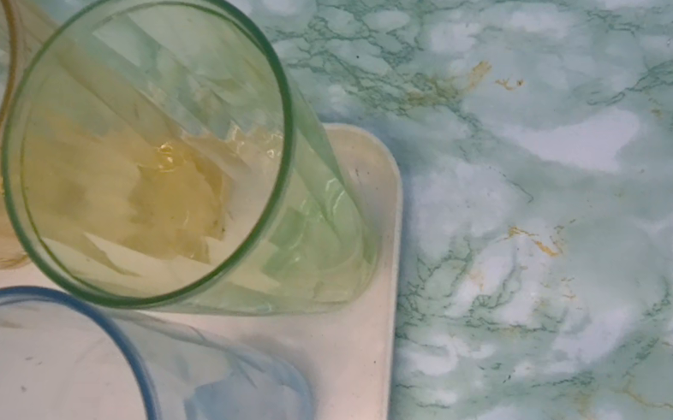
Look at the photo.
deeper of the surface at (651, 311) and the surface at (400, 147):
surface at (400, 147)
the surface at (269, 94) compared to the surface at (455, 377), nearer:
surface at (269, 94)
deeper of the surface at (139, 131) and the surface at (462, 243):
surface at (462, 243)
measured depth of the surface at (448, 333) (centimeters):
27.0
